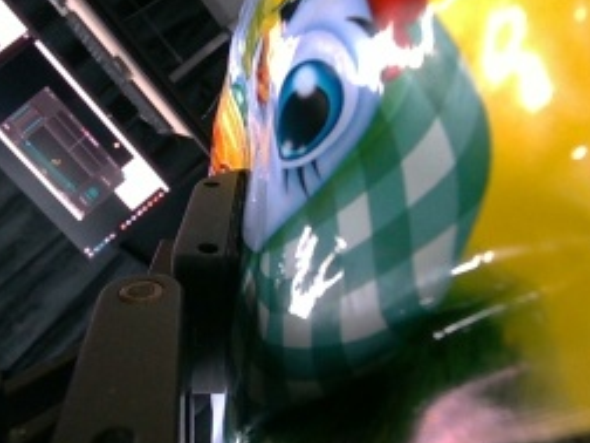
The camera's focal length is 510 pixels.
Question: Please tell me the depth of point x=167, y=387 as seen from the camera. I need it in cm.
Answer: 6.2

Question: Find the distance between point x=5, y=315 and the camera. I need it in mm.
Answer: 1826

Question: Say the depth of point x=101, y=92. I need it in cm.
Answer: 157.0

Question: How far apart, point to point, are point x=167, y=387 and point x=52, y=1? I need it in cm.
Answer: 171.9

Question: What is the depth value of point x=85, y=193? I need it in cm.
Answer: 153.9

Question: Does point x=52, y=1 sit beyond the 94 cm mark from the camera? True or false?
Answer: True.

